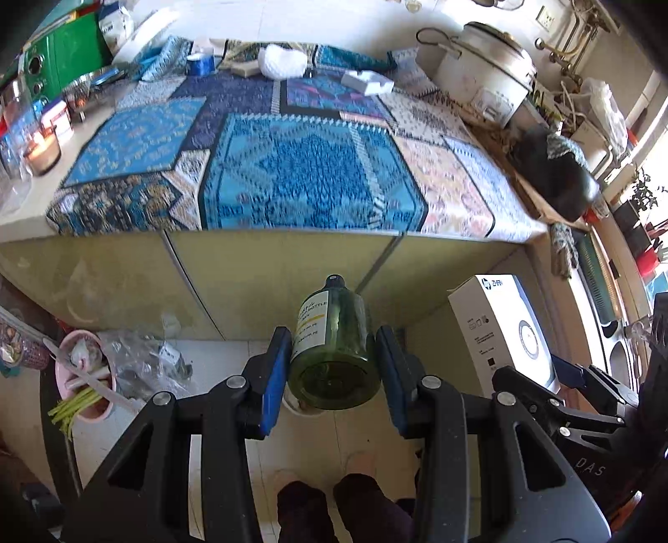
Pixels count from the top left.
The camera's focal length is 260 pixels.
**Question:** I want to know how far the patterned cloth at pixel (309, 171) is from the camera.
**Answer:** 272 mm

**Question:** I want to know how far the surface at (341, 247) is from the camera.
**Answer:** 373 mm

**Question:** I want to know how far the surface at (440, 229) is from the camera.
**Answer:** 318 mm

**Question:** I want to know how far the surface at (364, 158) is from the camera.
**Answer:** 308 mm

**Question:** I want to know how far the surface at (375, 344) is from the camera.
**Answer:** 107 mm

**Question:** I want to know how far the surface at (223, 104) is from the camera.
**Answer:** 313 mm

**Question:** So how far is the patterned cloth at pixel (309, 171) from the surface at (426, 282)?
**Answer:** 391 mm

